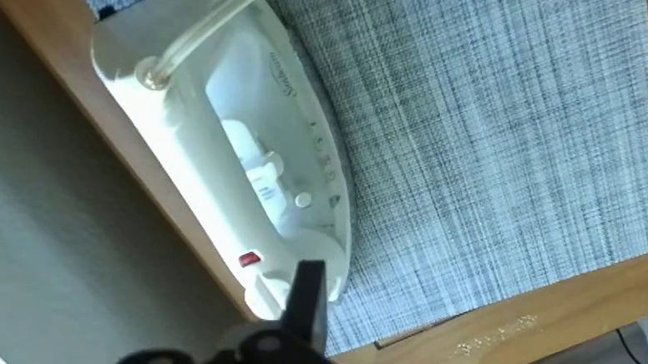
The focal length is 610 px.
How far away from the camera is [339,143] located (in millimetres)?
406

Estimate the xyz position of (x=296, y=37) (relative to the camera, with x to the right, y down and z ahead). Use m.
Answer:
(-0.016, -0.092, 0.394)

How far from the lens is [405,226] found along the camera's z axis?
458 mm

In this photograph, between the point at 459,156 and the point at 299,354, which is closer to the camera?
the point at 299,354

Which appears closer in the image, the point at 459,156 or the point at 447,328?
the point at 459,156

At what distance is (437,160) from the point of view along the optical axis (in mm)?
434

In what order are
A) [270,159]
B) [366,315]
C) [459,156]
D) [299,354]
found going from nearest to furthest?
[299,354]
[270,159]
[459,156]
[366,315]

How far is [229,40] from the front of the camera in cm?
33.3

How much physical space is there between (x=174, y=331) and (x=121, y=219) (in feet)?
0.352

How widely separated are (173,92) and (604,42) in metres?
0.283

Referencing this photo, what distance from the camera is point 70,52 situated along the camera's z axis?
412mm

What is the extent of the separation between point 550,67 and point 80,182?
1.111ft

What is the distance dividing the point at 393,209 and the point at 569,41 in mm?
168

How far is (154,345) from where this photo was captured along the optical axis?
0.505 m

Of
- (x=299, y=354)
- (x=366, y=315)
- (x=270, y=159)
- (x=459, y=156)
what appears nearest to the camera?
(x=299, y=354)

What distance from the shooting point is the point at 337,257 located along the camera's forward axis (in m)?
0.408

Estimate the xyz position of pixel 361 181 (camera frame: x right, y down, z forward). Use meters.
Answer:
(0.027, 0.000, 0.443)

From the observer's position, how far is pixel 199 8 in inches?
12.44

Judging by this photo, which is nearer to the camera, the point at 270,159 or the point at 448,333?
the point at 270,159

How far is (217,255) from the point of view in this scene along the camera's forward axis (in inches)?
18.81

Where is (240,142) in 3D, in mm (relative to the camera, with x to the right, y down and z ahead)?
(-48, -23, 360)

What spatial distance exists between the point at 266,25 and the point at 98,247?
22.6 cm

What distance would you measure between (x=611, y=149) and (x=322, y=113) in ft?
0.698
